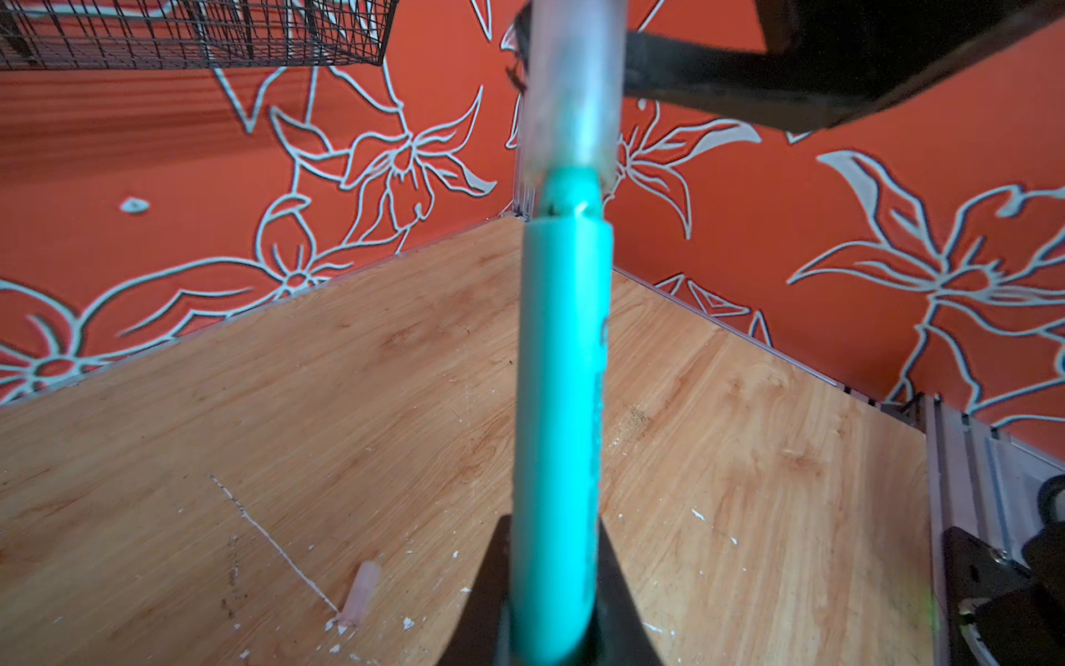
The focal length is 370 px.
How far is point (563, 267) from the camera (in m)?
0.06
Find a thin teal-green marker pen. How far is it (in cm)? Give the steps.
Location: (571, 109)
Endpoints: (519, 330), (606, 334)
Size in the image = sqrt((606 - 519)**2 + (334 - 330)**2) = 87 px
Real size ~ 1.3 cm
Distance from the camera = focal length * real size / size in the image = 370 * 1.3 / 87 = 5.5 cm
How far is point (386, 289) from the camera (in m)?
0.54
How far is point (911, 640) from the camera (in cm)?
29.2
